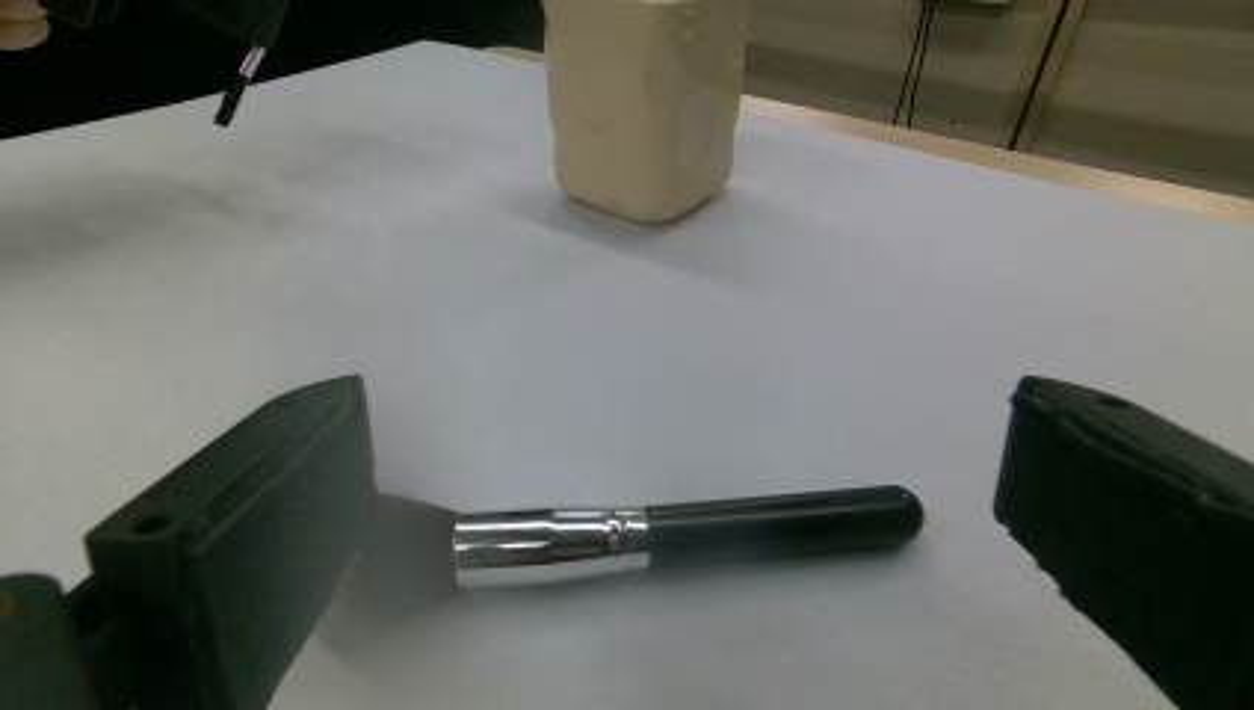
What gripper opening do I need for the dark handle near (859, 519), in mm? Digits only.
16
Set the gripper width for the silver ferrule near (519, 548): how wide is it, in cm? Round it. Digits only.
2
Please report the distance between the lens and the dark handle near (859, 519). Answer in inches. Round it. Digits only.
7
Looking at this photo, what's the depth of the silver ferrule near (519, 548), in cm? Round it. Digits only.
17
